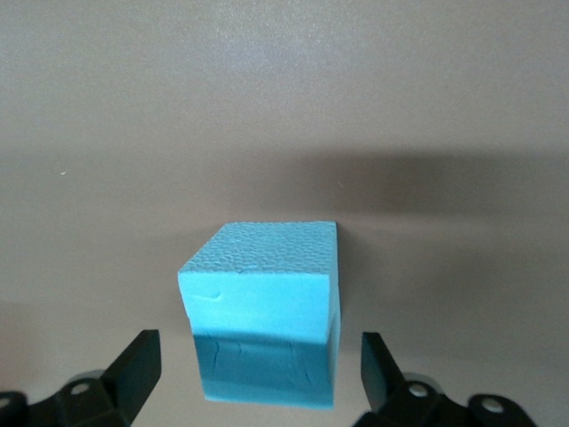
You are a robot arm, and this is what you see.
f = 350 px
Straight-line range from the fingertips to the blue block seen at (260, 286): 1.6 in.
